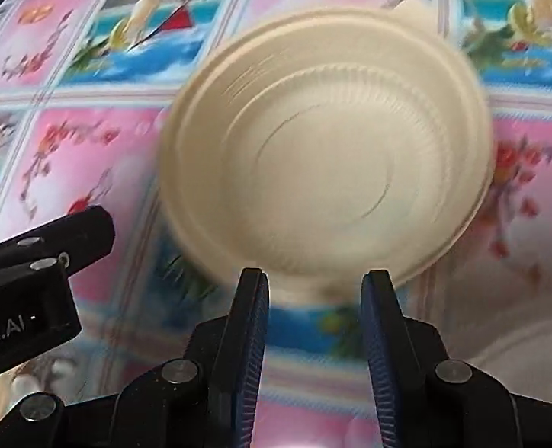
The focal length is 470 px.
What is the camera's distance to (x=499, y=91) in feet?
0.728

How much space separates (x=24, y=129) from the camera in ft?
1.052

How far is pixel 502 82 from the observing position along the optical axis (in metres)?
0.223

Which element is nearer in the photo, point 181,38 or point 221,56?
point 221,56

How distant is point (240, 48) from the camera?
0.224 metres

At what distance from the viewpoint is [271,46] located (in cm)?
22.6

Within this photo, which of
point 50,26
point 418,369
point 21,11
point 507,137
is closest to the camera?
point 418,369

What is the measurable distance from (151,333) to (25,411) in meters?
0.157

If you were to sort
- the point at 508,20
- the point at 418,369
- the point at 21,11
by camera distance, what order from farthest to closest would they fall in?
the point at 21,11, the point at 508,20, the point at 418,369

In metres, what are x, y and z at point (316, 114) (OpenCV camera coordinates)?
(0.021, -0.059, 0.247)

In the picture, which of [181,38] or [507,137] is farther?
[181,38]

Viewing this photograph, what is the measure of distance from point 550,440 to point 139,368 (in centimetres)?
19.6

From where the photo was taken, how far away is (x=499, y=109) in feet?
0.717

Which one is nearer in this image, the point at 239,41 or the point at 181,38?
the point at 239,41

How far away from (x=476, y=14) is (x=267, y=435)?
0.848 feet

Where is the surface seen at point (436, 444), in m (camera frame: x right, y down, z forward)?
(0.026, 0.037, 0.069)

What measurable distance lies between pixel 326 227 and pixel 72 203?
160 mm

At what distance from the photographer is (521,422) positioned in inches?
2.73

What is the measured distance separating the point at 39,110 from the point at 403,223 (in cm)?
28.0

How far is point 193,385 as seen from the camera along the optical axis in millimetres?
80

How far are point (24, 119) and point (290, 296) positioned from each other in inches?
10.86

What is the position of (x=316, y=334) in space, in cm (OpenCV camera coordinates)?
(1.7, 4.9, 20.4)

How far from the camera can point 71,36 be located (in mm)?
353
